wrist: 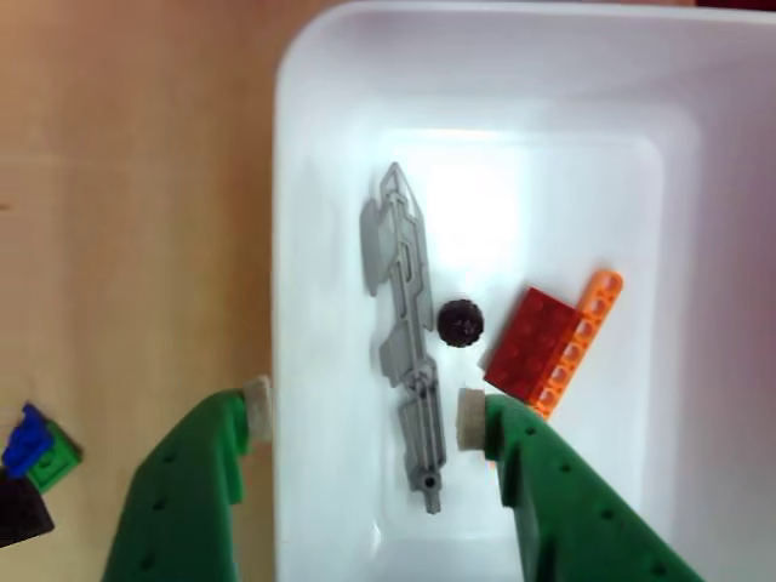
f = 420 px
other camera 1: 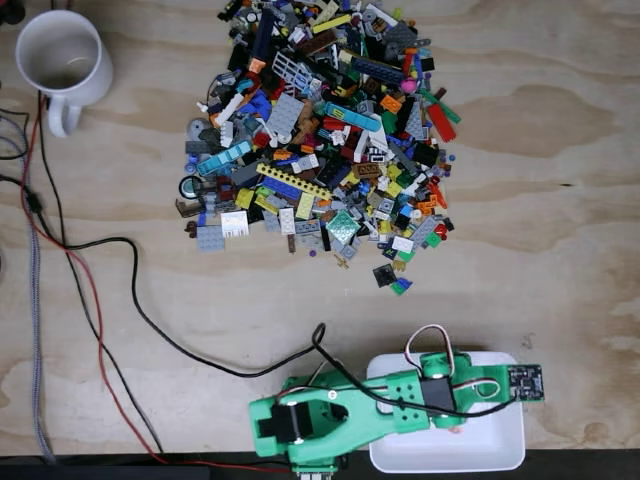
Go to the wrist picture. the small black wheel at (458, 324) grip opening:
2 centimetres.
